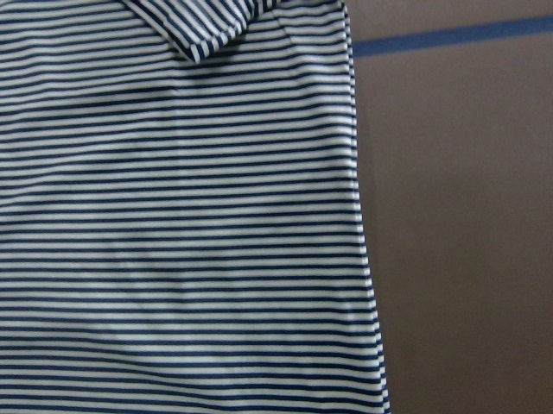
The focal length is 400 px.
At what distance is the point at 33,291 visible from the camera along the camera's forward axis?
0.256 metres

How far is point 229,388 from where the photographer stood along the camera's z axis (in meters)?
0.238

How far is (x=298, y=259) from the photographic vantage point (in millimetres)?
232

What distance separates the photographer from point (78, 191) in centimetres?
25.7

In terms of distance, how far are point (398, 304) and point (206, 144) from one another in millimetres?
147

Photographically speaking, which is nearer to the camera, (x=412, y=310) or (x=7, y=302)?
(x=412, y=310)

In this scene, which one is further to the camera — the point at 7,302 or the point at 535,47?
the point at 7,302

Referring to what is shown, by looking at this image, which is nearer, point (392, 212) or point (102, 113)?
point (392, 212)

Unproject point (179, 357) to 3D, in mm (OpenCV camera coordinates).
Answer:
(-60, 93, 244)

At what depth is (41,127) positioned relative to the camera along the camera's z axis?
0.853ft

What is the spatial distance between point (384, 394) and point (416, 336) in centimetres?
3.7

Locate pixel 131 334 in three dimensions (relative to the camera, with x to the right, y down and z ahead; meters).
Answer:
(-0.090, 0.080, 0.247)

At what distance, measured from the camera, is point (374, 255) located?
230 millimetres

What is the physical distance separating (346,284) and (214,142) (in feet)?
0.377

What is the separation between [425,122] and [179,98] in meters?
0.148

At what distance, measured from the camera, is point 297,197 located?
0.233 m

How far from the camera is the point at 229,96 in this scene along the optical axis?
0.797ft

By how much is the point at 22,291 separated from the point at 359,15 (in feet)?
0.896

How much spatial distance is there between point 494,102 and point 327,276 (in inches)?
5.43

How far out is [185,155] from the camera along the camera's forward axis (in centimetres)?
24.6

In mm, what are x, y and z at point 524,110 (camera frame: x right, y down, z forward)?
(140, -54, 225)
